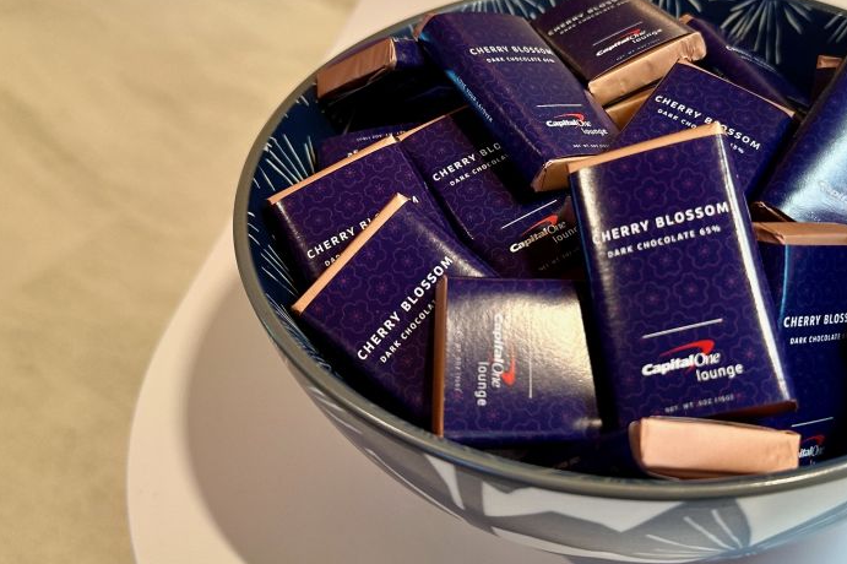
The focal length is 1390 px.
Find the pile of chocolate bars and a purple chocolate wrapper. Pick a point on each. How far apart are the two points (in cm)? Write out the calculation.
Pile of chocolate bars: pixel (646, 239), depth ≈ 29.5 cm
Purple chocolate wrapper: pixel (677, 283), depth ≈ 28.9 cm
Offset in the image plane ≈ 1.1 cm
Depth offset = 29.5 − 28.9 = 0.6 cm
Straight-line distance = √(offset in the image plane² + depth offset²) = √(1.1² + 0.6²) = 1.3 cm
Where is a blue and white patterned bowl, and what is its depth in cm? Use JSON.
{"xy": [615, 498], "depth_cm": 25.3}
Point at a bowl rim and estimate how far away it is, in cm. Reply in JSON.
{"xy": [649, 487], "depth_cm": 25.2}
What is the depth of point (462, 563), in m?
0.32
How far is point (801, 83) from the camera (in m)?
0.40
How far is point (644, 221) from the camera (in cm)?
29.7
